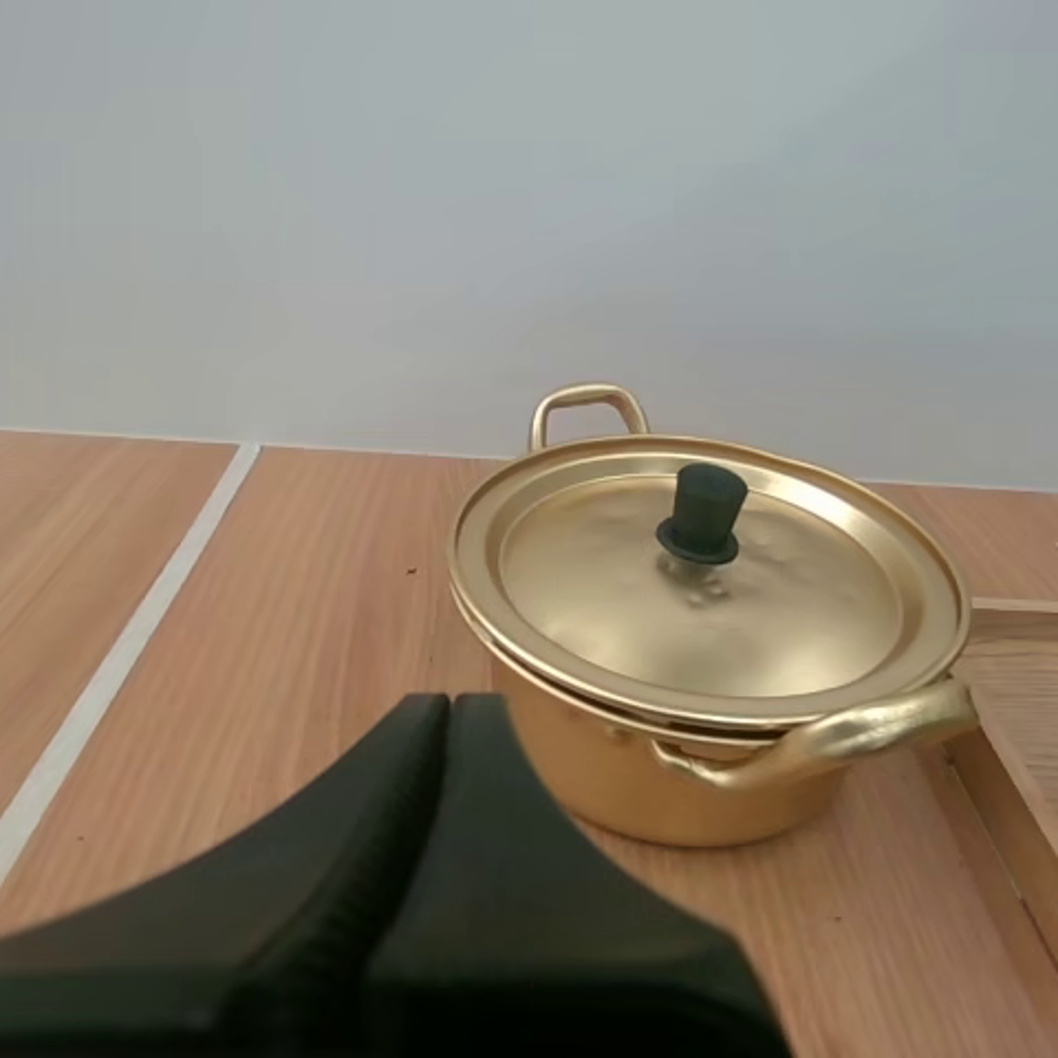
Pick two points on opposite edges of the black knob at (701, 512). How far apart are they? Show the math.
Actual size ≈ 3.2 cm
Edge pixels: (694, 560), (709, 464)
Size in pixels = √((709 - 694)² + (560 - 464)²) = 97 px
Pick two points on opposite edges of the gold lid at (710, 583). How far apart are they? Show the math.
Actual size ≈ 16.4 cm
Edge pixels: (451, 551), (965, 615)
Size in pixels = √((965 - 451)² + (615 - 551)²) = 518 px
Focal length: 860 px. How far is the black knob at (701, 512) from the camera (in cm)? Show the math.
Depth = focal length · actual size / size in pixels = 860 · 3.2 / 97 = 28.4 cm
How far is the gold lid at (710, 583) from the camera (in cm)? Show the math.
Depth = focal length · actual size / size in pixels = 860 · 16.4 / 518 = 27.2 cm
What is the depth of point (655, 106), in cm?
39.9
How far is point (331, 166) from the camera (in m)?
0.412
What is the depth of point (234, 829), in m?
0.269
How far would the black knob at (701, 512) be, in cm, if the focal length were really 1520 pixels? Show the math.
Depth = focal length · actual size / size in pixels = 1520 · 3.2 / 97 = 50.1 cm
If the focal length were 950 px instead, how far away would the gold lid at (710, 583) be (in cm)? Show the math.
Depth = focal length · actual size / size in pixels = 950 · 16.4 / 518 = 30.1 cm
